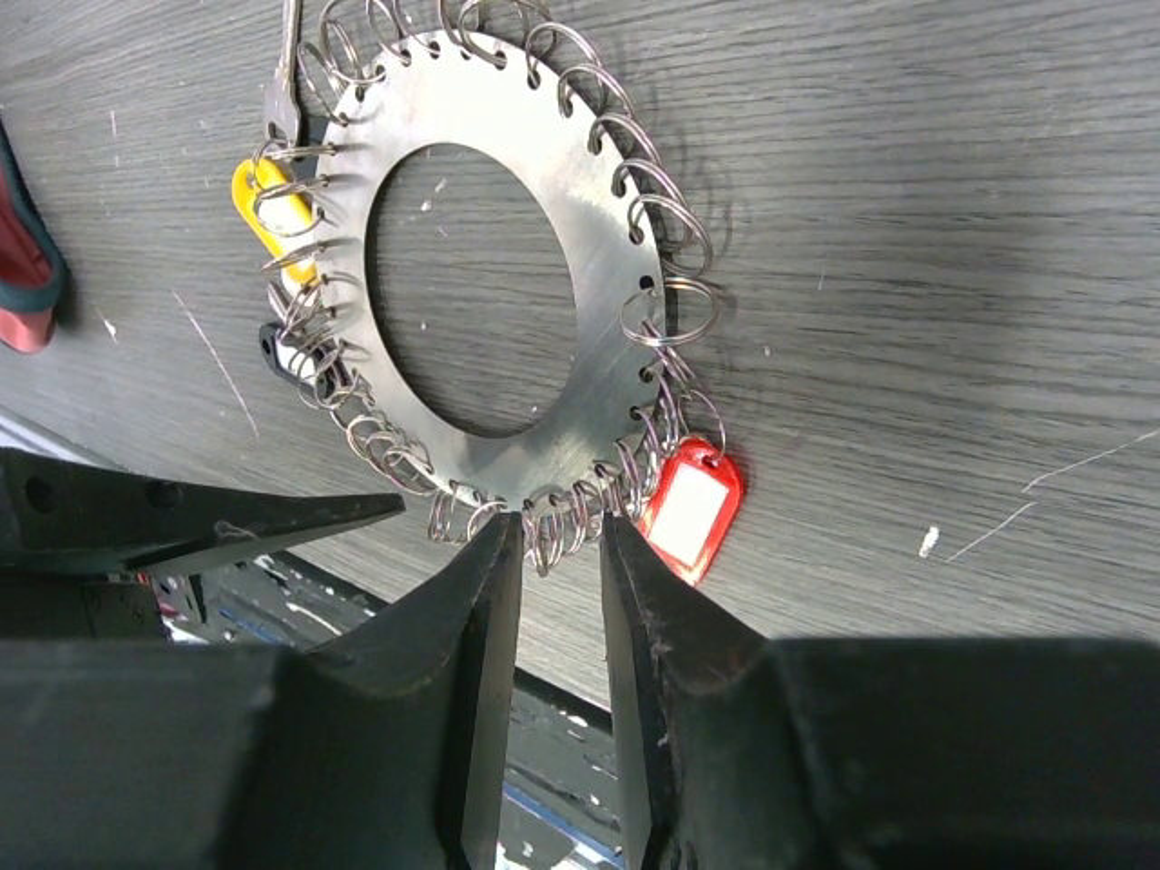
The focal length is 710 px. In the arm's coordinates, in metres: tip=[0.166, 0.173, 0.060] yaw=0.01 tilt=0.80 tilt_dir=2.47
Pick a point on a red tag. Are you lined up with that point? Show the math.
Red tag: pixel (686, 521)
Spot straight below the gripper: (672, 458)
Offset right in the picture ≈ 0.004 m
Offset up in the picture ≈ -0.017 m
Picture right, in the arm's axes = (cos(yaw), sin(yaw)) = (cos(0.01), sin(0.01)) = (1.000, 0.010)
Picture up, in the arm's axes = (-sin(yaw), cos(yaw)) = (-0.010, 1.000)
Move = offset right × picture right + offset up × picture up = 0.004 × (1.000, 0.010) + (-0.017) × (-0.010, 1.000) = (0.004, -0.017) m
Goal = tip + move = (0.166, 0.173) + (0.004, -0.017) = (0.170, 0.156) m
Length of the move = √(0.004² + (-0.017)²) = 0.017 m
Lined up (within 0.02 m)? 0.017 < 0.02, so yes
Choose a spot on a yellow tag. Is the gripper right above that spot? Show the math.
Yellow tag: pixel (287, 212)
Spot straight below the gripper: (672, 458)
Offset right in the picture ≈ -0.153 m
Offset up in the picture ≈ 0.053 m
Picture right, in the arm's axes = (cos(yaw), sin(yaw)) = (cos(0.01), sin(0.01)) = (1.000, 0.010)
Picture up, in the arm's axes = (-sin(yaw), cos(yaw)) = (-0.010, 1.000)
Move = offset right × picture right + offset up × picture up = -0.153 × (1.000, 0.010) + 0.053 × (-0.010, 1.000) = (-0.154, 0.051) m
Goal = tip + move = (0.166, 0.173) + (-0.154, 0.051) = (0.012, 0.224) m
Length of the move = √((-0.154)² + 0.051²) = 0.162 m
Lined up (within 0.02 m)? 0.162 ≥ 0.02, so no
